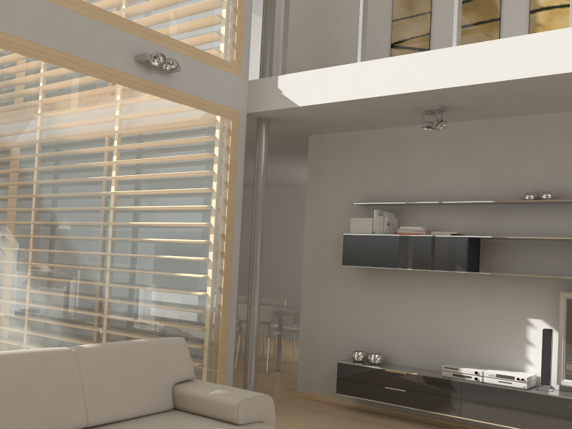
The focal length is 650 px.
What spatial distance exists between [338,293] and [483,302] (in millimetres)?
1449

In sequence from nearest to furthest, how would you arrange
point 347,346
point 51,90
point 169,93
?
point 51,90 < point 169,93 < point 347,346

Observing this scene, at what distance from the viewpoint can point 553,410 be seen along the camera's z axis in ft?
16.4

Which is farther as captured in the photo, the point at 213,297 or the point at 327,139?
the point at 327,139

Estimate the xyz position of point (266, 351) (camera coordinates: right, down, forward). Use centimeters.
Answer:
(-30, 207, 978)

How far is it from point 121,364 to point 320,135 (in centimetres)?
377

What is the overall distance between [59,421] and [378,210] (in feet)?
12.7

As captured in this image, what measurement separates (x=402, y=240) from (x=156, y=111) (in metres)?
2.41

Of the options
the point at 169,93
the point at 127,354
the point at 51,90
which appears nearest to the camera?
the point at 127,354

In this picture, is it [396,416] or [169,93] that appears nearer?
[169,93]

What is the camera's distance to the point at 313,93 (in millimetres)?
5562

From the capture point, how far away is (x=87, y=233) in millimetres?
4536

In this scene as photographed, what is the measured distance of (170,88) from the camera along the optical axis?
204 inches

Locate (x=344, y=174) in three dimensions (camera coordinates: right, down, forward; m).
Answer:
(0.58, -0.40, 6.60)

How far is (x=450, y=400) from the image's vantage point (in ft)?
17.9

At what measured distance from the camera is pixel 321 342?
21.6ft

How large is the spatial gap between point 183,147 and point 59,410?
8.49 ft

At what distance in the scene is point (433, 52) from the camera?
195 inches

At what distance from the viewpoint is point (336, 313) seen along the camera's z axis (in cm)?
650

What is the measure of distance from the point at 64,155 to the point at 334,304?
3198 mm

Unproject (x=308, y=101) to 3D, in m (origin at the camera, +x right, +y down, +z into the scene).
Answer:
(0.19, -0.95, 5.58)

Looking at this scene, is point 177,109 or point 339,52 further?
point 339,52

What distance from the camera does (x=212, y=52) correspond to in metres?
5.60
